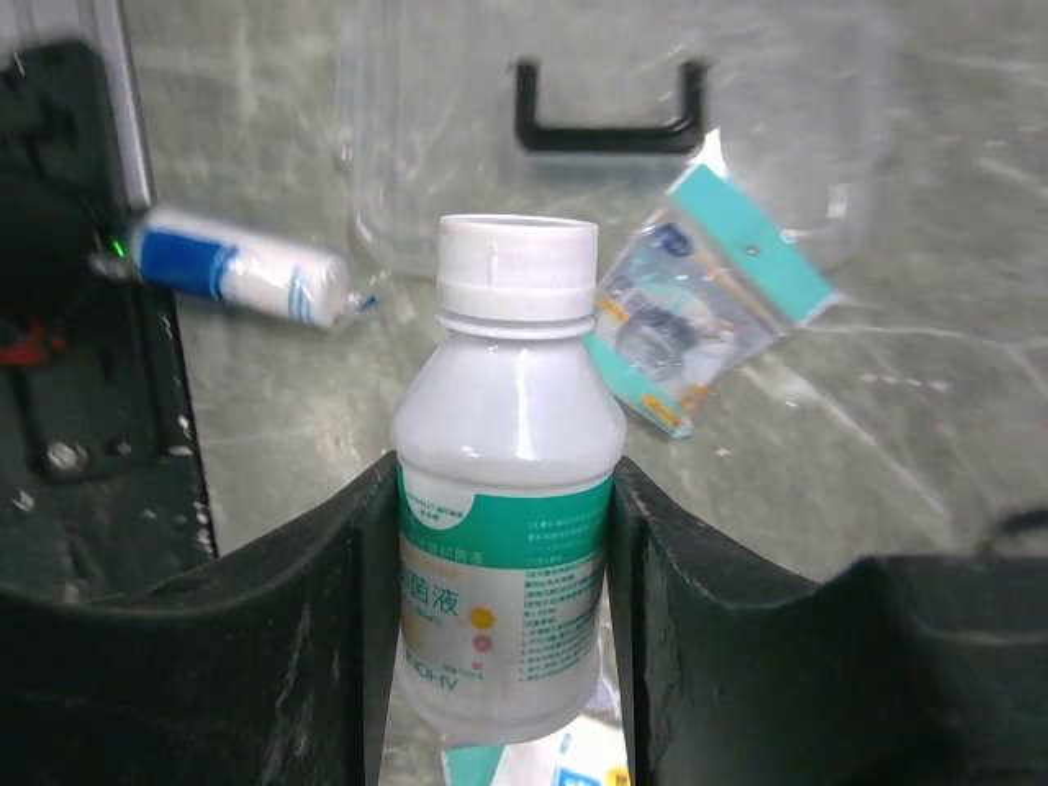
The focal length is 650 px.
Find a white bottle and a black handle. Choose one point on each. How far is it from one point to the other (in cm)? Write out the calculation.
White bottle: pixel (508, 492), depth ~ 10.6 cm
Black handle: pixel (609, 141), depth ~ 26.2 cm
Difference across the image ~ 12.3 cm
Depth difference = 26.2 - 10.6 = 15.6 cm
Straight-line distance = sqrt(difference across the image**2 + depth difference**2) = sqrt(12.3**2 + 15.6**2) = 19.9 cm
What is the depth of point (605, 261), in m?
0.282
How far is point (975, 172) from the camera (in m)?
0.279
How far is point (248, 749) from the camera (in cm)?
6.6
